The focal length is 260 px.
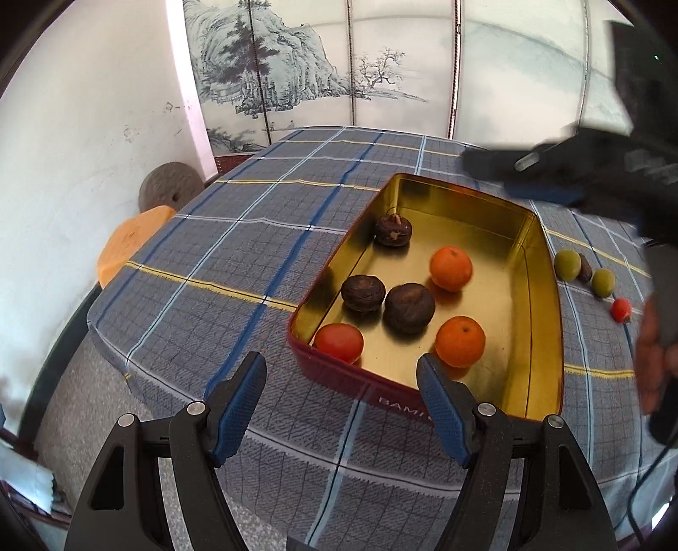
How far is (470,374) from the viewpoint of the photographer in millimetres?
169

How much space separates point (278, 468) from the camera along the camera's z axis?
0.444ft

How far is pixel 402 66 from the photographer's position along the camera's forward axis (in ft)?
2.34

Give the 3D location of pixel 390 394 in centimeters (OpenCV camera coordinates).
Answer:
(2.8, 5.8, 13.1)

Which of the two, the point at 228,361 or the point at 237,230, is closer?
the point at 228,361

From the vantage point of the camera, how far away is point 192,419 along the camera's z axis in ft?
0.21

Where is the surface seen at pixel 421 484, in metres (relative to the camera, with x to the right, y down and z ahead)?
(0.050, 0.121, 0.120)

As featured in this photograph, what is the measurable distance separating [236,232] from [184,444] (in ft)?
0.93

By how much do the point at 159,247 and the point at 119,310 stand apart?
0.11 metres

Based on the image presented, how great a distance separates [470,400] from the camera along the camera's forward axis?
0.246 feet

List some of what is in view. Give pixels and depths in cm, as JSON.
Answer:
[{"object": "gold-lined tin", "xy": [546, 296], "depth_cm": 16.8}, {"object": "plaid tabletop", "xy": [237, 254], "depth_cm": 27.0}]

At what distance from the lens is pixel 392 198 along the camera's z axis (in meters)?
0.29

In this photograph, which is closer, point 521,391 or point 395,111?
point 521,391

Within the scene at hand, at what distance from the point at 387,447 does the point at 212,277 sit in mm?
226

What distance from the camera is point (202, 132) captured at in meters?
1.31

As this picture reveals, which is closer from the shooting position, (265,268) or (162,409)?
(162,409)

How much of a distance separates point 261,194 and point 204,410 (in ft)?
1.15

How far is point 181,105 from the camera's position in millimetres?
1113
